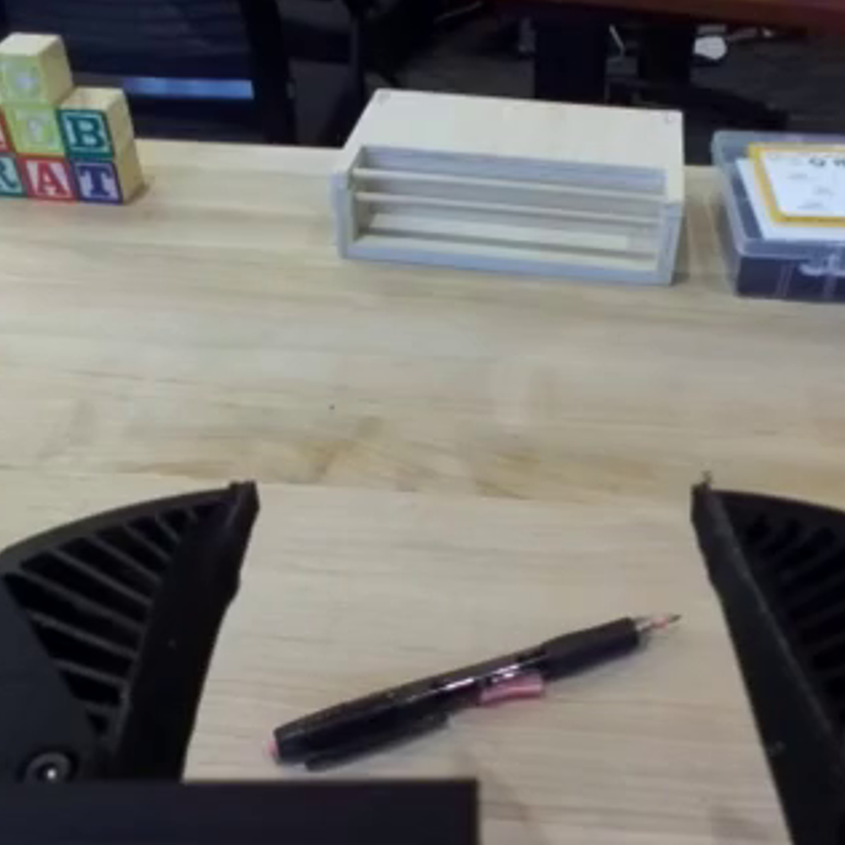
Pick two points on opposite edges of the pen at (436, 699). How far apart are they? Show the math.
True span ≈ 14.7 cm
Edges: (275, 755), (677, 617)
Apparent span = sqrt((677 - 275)^2 + (755 - 617)^2) = 425 px
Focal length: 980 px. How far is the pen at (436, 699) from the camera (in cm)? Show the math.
Depth = focal length * true span / apparent span = 980 * 14.7 / 425 = 33.9 cm
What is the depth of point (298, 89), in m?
1.620
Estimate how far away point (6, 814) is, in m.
0.101
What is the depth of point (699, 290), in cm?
52.5
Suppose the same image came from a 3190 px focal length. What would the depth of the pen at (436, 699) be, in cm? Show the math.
Depth = focal length * true span / apparent span = 3190 * 14.7 / 425 = 110.3 cm
